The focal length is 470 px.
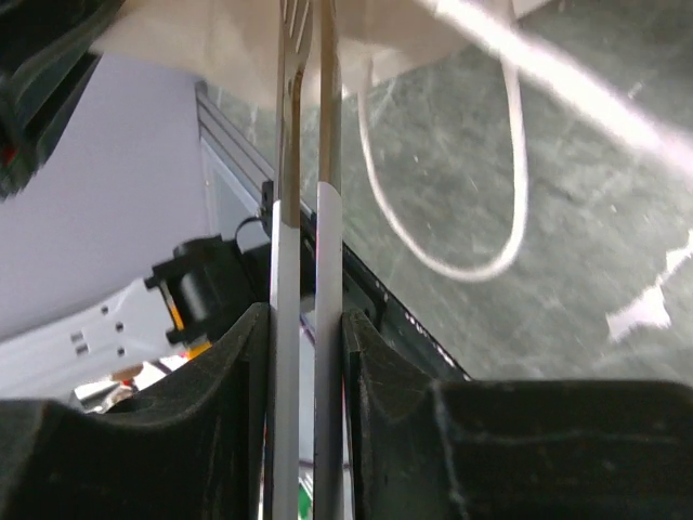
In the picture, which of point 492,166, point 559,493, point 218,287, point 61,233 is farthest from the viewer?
point 61,233

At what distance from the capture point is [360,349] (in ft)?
0.34

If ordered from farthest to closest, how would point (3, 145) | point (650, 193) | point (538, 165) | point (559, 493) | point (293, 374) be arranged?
point (538, 165) → point (650, 193) → point (3, 145) → point (293, 374) → point (559, 493)

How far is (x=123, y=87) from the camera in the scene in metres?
0.54

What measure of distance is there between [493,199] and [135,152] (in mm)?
496

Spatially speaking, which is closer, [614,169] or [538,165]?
[614,169]

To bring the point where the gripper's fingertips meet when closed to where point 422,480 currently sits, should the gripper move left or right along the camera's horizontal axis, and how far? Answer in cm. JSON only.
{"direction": "right", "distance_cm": 1.8}

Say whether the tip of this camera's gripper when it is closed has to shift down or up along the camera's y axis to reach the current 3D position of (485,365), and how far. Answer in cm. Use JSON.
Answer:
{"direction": "down", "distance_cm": 5.2}

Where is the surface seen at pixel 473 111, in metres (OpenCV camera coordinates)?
(0.068, -0.080, 0.253)

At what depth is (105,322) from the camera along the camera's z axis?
34.7 centimetres

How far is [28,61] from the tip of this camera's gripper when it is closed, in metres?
0.13

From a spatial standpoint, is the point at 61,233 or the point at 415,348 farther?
the point at 61,233

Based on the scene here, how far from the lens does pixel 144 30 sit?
195mm

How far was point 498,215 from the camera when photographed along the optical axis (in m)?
0.26

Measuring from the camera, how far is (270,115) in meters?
0.45

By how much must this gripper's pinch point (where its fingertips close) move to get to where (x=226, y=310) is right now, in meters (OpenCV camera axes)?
(-0.084, 0.022, 0.223)

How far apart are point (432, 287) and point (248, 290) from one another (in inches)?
6.08

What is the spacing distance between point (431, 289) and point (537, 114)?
14.5 cm

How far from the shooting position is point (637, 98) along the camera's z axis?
0.19m

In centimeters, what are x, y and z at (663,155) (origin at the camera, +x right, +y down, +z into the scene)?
(12.3, -4.1, 18.6)

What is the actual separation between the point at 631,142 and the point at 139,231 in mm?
632

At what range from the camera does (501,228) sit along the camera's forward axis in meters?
0.26

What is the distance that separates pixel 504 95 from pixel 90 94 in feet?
1.57

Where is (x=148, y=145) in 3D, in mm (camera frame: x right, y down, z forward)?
(-258, -149, 600)

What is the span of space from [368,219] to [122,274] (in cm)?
48.3

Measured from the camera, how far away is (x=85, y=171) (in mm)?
566

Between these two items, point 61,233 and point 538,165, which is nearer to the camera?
point 538,165
